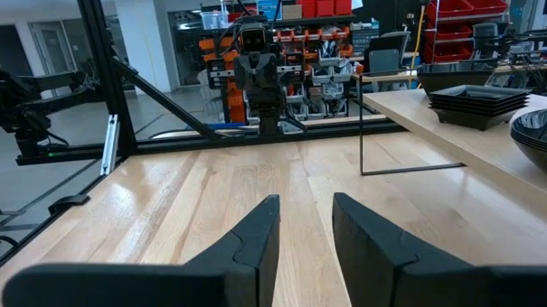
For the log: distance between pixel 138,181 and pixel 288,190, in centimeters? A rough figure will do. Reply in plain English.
It comes to 33 centimetres.
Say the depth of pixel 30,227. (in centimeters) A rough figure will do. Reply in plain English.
About 49 centimetres.
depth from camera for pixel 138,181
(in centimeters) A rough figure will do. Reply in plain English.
62 centimetres.
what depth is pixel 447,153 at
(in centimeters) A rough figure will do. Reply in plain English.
28 centimetres or so.
